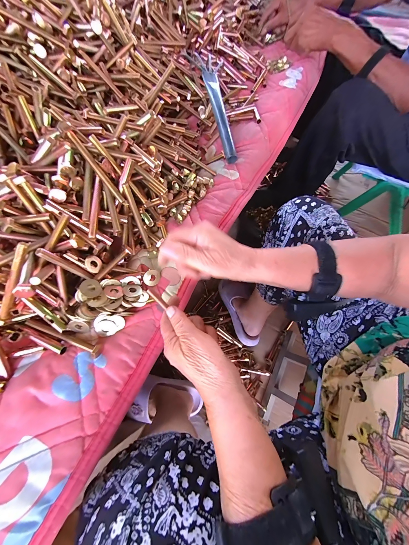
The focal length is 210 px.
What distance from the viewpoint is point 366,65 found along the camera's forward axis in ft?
1.632

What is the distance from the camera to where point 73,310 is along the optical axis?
26.7cm

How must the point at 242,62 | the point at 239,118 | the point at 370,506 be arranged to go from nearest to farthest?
the point at 370,506 → the point at 239,118 → the point at 242,62

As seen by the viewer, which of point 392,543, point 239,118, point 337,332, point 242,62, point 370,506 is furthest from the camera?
point 242,62

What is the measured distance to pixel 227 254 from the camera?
0.756 ft

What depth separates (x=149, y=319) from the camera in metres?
0.291

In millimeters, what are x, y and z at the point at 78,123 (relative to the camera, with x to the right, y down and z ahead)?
(-194, -230, 321)

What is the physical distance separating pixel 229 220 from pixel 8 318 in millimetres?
339

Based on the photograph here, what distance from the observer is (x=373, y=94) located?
0.492m

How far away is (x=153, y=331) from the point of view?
29.0 centimetres

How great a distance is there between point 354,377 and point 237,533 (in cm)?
22.9

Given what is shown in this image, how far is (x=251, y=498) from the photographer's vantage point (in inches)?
6.51

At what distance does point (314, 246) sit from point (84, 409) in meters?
0.339

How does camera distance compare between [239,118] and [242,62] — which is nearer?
[239,118]

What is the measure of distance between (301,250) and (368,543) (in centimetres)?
27.8

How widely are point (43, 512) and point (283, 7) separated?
3.709 feet

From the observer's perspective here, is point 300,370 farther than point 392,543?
Yes

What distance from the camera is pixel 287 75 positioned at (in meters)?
0.573

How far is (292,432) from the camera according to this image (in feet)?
1.003

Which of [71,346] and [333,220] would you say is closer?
[71,346]

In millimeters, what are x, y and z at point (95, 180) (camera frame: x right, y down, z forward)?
(-145, -123, 278)

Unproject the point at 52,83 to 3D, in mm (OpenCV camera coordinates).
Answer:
(-260, -325, 358)

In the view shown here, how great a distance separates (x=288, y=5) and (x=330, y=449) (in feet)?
3.286
